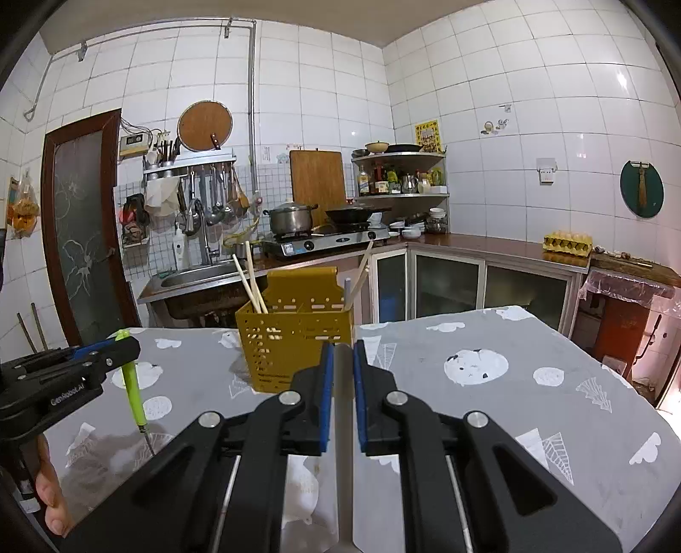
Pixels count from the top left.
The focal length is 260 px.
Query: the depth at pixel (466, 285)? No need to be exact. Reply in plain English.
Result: The depth is 135cm.
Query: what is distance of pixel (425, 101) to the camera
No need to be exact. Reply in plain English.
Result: Looks like 178cm.
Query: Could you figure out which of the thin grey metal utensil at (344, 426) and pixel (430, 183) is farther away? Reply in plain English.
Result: Pixel (430, 183) is deeper.
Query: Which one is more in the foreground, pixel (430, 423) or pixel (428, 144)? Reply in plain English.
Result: pixel (430, 423)
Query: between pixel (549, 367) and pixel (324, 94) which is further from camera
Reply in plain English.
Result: Pixel (324, 94), I'd say.
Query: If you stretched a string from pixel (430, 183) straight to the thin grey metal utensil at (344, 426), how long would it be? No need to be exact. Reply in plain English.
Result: 207cm or so.
